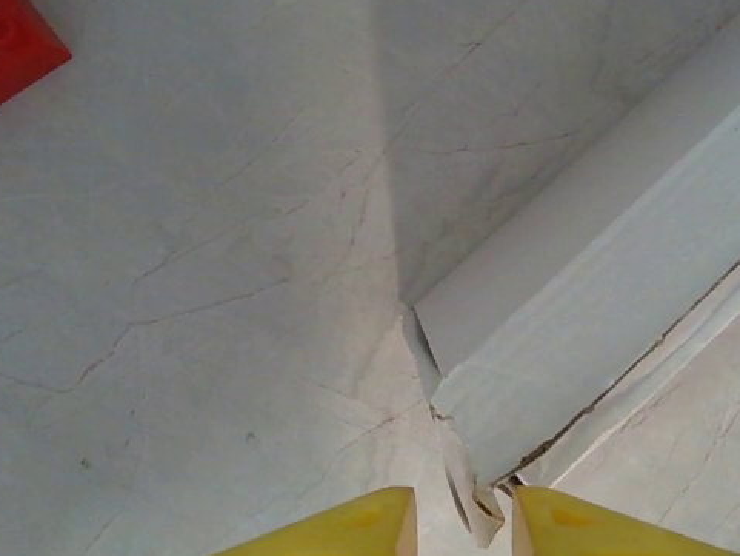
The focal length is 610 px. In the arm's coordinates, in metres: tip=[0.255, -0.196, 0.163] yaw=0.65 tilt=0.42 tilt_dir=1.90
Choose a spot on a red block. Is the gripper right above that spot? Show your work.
Red block: pixel (8, 36)
Spot straight below the gripper: (409, 360)
Gap right in the picture ~ -0.127 m
Gap up in the picture ~ 0.112 m
Picture right, in the arm's axes = (cos(yaw), sin(yaw)) = (cos(0.65), sin(0.65)) = (0.796, 0.605)
Picture up, in the arm's axes = (-sin(yaw), cos(yaw)) = (-0.605, 0.796)
Move = gap right * picture right + gap up * picture up = -0.127 * (0.796, 0.605) + 0.112 * (-0.605, 0.796) = (-0.169, 0.012) m
New position = tip + move = (0.255, -0.196) + (-0.169, 0.012) = (0.086, -0.184) m
Length of the move = sqrt((-0.169)**2 + 0.012**2) = 0.169 m
Lined up (within 0.02 m)? 0.169 >= 0.02, so no
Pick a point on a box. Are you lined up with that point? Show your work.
Box: pixel (700, 211)
Spot straight below the gripper: (409, 360)
Gap right in the picture ~ 0.055 m
Gap up in the picture ~ 0.049 m
Picture right, in the arm's axes = (cos(yaw), sin(yaw)) = (cos(0.65), sin(0.65)) = (0.796, 0.605)
Picture up, in the arm's axes = (-sin(yaw), cos(yaw)) = (-0.605, 0.796)
Move = gap right * picture right + gap up * picture up = 0.055 * (0.796, 0.605) + 0.049 * (-0.605, 0.796) = (0.014, 0.072) m
New position = tip + move = (0.255, -0.196) + (0.014, 0.072) = (0.269, -0.124) m
Length of the move = sqrt(0.014**2 + 0.072**2) = 0.073 m
Lined up (within 0.02 m)? 0.073 >= 0.02, so no
